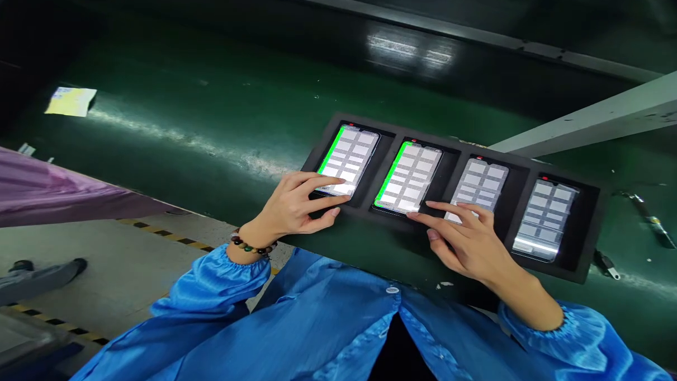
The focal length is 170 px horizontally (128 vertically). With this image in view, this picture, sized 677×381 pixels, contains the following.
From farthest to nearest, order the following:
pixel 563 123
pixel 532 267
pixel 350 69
pixel 350 69, pixel 532 267, pixel 563 123

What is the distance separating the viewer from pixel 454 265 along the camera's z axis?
21.3cm

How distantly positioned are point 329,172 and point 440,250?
22.5 cm

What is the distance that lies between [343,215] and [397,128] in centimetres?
22.0

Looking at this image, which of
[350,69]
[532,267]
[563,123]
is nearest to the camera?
[563,123]

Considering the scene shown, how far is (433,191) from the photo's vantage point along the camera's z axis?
280 millimetres

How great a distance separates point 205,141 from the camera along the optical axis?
0.397 meters

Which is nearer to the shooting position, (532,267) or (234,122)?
(532,267)

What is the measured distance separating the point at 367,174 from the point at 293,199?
0.137m

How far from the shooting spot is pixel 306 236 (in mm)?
329

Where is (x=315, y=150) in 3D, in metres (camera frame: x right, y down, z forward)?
(-0.037, -0.090, 0.298)

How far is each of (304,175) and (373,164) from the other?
128 mm

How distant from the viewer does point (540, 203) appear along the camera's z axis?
253 millimetres

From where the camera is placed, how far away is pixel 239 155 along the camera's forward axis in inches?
15.08

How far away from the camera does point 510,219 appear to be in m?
0.250

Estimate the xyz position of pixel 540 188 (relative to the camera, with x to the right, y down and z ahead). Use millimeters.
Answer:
(337, -4, 253)

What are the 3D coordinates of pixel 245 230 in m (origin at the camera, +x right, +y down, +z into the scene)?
(-0.140, 0.082, 0.289)

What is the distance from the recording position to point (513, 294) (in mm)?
193

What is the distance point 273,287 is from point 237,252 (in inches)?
10.27

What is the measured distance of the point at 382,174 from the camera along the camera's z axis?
0.281 meters

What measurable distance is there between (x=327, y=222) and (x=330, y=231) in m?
0.067

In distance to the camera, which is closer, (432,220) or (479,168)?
(432,220)
